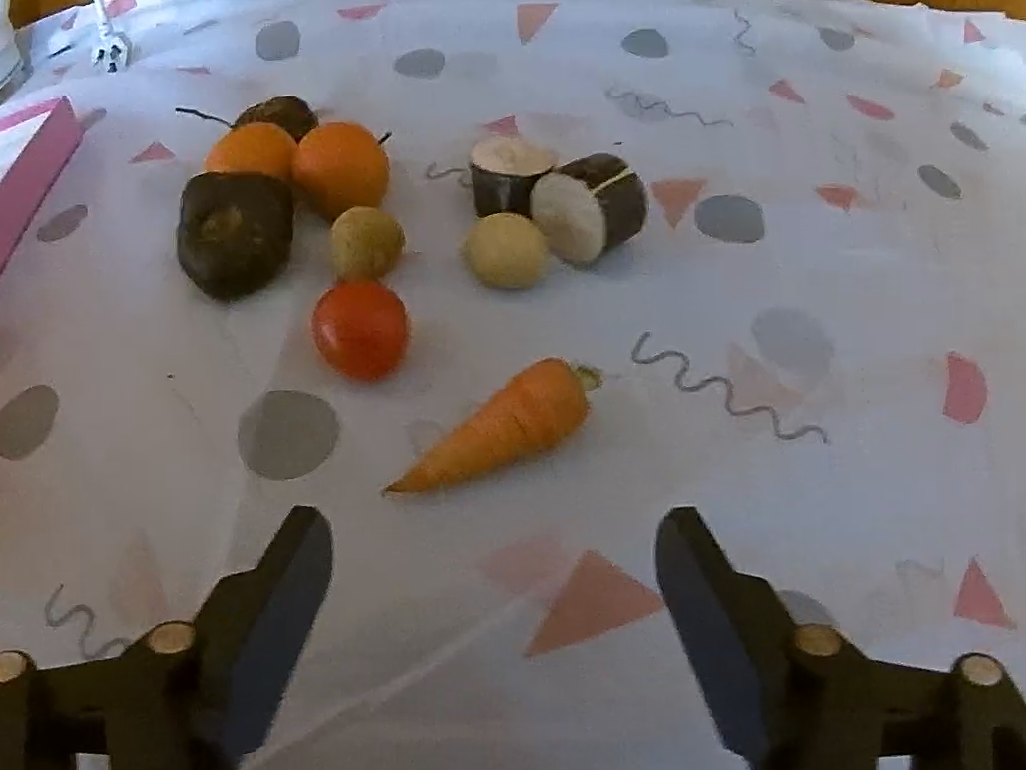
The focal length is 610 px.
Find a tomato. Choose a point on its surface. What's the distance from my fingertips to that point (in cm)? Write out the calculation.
Where the fingertips would meet: at (496, 518), depth ≈ 12.9 cm
Tomato: at (358, 323), depth ≈ 17.3 cm
Forward = object depth − fingertip depth = 17.3 − 12.9 = 4.4 cm
Right of the fingertips ≈ -3.9 cm
Down from the fingertips ≈ -4.4 cm
Distance = √(forward² + right² + down²) = √(4.4² + (-3.9)² + (-4.4)²) = 7.3 cm
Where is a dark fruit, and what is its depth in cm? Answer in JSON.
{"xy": [237, 220], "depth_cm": 20.0}
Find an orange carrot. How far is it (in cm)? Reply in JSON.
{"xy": [541, 409], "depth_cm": 15.6}
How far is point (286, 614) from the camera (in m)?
0.09
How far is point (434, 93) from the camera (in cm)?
30.8
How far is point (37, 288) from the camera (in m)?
0.21
